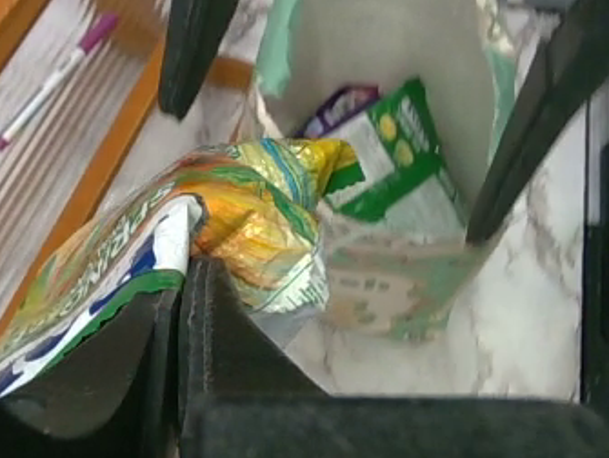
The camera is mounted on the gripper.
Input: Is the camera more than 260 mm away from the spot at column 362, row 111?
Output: yes
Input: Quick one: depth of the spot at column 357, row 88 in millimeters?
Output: Around 601 mm.
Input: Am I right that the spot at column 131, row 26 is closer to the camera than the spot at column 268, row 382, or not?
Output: no
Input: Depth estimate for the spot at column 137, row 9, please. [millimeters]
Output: That's 626 mm.
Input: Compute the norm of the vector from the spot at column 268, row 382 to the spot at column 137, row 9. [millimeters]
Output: Looks like 603 mm.
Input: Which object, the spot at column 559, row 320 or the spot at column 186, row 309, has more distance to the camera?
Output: The farther one is the spot at column 559, row 320.
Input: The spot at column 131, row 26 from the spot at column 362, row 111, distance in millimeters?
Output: Just about 215 mm.
